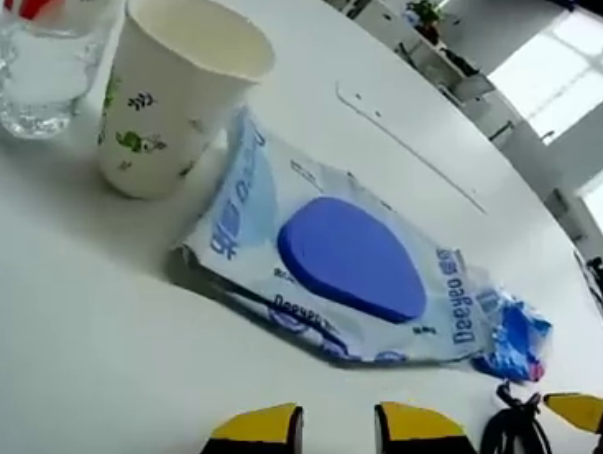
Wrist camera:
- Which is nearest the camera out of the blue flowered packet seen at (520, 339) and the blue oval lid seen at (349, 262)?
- The blue oval lid
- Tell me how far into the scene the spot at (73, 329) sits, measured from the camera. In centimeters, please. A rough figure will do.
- 11 cm
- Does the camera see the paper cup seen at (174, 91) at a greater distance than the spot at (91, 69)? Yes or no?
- No
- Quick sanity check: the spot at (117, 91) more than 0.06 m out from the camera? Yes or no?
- Yes
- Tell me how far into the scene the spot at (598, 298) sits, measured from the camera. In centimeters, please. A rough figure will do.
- 104 cm
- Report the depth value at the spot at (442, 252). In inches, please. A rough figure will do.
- 11 in
